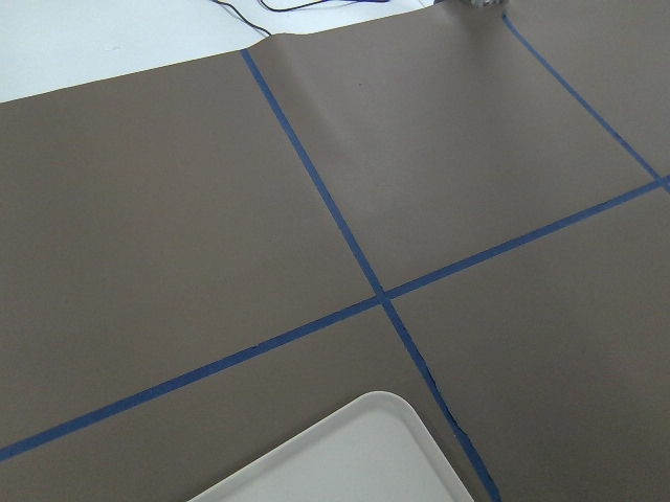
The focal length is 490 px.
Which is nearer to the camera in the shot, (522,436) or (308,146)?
(522,436)

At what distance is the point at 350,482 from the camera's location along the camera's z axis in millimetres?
396

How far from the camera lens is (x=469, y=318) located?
0.484 metres

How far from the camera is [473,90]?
0.654 meters

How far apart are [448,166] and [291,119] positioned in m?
0.199

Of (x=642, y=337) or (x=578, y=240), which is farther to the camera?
(x=578, y=240)

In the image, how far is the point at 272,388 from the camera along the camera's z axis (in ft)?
1.412

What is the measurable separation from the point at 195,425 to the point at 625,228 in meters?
0.507

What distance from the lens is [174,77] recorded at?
2.008 feet

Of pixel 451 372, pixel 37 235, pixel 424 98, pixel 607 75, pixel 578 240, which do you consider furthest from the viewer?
pixel 607 75

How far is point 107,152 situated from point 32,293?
0.584ft

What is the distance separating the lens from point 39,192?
0.509 meters

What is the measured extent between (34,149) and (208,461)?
39.3 cm

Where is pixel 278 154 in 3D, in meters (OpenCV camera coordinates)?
(-0.066, -0.116, 0.567)

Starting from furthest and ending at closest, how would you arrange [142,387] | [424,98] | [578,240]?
[424,98], [578,240], [142,387]

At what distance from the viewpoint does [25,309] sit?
44.5 centimetres

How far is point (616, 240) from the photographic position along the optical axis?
0.550 meters

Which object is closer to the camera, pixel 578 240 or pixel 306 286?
pixel 306 286

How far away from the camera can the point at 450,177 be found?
57.3 centimetres

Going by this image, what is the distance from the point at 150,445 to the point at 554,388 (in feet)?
1.188

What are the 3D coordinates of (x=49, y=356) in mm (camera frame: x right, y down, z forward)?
(-251, 90, 426)

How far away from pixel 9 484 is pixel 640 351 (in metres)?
0.571

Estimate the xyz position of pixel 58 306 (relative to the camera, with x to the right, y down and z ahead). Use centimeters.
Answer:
(-25.6, 4.9, 44.9)
